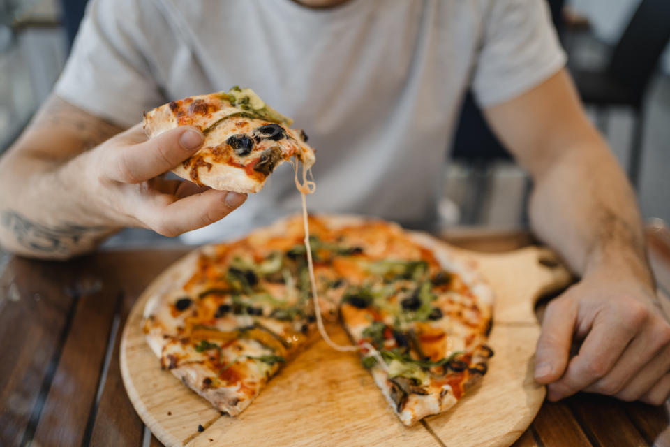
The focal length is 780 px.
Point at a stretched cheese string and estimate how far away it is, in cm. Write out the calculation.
Position in the image: (312, 278)
Opposite edges: (293, 165), (347, 351)
Apparent span = √((347 - 293)² + (351 - 165)²) = 194 px
Actual span ≈ 15.0 cm
Distance = focal length · actual span / apparent span = 780 · 15.0 / 194 = 60.3 cm
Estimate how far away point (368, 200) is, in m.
0.85
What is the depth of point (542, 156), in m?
0.76
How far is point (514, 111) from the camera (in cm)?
77.3
